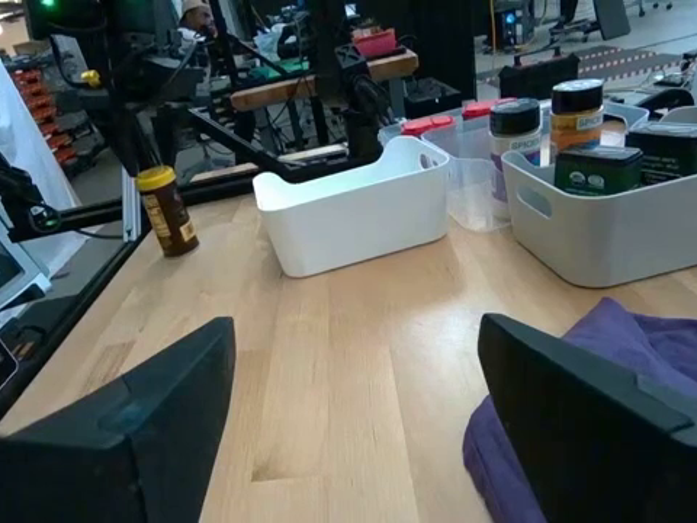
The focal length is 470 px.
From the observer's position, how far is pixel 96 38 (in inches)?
18.78

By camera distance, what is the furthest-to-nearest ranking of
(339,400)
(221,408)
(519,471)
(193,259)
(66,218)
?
(66,218), (193,259), (339,400), (519,471), (221,408)

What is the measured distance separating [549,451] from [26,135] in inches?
138.34

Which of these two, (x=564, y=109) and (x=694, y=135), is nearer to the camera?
(x=694, y=135)

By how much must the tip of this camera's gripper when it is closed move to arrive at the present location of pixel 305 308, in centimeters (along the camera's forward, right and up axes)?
(32.9, -4.2, -2.6)

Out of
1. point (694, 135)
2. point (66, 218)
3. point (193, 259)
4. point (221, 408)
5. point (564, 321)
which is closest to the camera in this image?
point (221, 408)

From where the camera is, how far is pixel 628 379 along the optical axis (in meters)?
0.074

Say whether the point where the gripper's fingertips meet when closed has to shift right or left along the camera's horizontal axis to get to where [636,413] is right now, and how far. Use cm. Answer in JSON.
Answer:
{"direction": "right", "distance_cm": 3.6}

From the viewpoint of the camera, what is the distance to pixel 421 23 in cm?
268.2

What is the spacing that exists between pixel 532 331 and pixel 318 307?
35.0 centimetres

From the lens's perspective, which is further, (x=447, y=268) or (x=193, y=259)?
(x=193, y=259)

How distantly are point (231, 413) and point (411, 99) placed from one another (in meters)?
2.325

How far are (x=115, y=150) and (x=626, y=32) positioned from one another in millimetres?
5000

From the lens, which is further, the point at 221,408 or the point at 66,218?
the point at 66,218

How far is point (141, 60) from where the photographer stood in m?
0.487

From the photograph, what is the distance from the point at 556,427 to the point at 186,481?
6.2 centimetres

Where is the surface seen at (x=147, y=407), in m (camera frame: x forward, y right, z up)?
(0.064, -0.028, -0.021)

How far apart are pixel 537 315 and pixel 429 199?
162 millimetres

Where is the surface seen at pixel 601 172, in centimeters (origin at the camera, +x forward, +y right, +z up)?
(40.1, 20.6, 7.3)

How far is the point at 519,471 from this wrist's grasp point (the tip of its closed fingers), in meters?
0.175

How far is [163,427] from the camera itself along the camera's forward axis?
2.68 inches

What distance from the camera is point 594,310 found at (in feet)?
1.081

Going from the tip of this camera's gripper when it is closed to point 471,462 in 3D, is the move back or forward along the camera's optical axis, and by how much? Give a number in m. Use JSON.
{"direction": "forward", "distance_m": 0.153}

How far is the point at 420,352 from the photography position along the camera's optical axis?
0.356 meters

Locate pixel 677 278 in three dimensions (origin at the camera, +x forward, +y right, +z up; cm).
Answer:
(38.2, 25.1, -1.3)

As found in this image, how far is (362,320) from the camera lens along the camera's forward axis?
406 mm

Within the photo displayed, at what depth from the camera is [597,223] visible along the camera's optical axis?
1.169ft
